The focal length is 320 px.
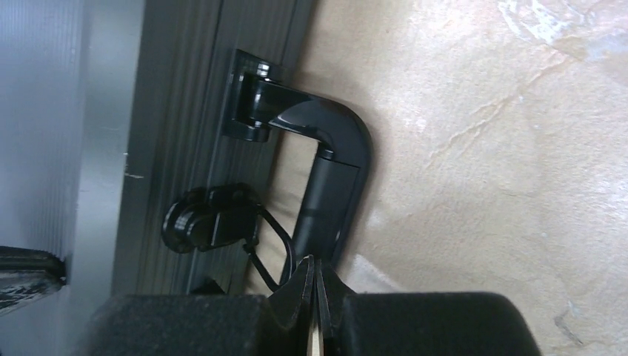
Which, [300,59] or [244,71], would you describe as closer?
[244,71]

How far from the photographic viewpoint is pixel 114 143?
0.369ft

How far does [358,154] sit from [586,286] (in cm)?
9.9

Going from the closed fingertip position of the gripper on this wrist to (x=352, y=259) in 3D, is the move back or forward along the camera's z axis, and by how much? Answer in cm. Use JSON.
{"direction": "forward", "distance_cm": 2.3}

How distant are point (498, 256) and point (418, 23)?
10.6cm

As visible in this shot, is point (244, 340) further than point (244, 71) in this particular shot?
No

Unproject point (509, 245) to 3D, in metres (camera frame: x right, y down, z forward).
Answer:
(0.076, 0.026, 0.128)

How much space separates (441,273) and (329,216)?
56mm

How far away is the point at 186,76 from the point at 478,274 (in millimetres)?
143

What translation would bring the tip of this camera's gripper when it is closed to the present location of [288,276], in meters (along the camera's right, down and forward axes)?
(-0.013, 0.010, 0.012)

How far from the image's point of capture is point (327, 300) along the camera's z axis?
0.085 metres

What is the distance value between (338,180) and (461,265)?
6.5cm

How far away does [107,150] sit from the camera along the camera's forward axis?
0.370 feet

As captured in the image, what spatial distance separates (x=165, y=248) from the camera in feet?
0.471

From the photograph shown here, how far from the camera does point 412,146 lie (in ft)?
0.484

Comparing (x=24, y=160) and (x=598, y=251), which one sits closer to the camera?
(x=598, y=251)

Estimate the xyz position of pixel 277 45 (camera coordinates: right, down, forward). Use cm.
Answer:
(-2.0, -6.5, 15.2)

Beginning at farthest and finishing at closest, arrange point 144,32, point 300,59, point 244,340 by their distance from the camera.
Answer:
1. point 300,59
2. point 144,32
3. point 244,340

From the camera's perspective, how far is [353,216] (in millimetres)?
155

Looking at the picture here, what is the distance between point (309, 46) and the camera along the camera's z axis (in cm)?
17.5

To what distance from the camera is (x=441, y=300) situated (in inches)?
1.33

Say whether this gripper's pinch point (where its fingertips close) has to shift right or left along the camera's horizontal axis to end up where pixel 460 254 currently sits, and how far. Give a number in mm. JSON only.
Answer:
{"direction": "right", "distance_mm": 63}

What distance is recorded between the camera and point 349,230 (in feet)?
0.552

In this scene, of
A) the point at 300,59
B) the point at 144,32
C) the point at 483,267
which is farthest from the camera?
the point at 300,59

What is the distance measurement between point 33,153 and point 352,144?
0.478 ft

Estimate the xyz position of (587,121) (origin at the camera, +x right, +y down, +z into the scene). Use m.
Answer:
(0.094, -0.021, 0.112)

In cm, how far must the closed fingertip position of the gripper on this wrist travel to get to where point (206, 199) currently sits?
5.7
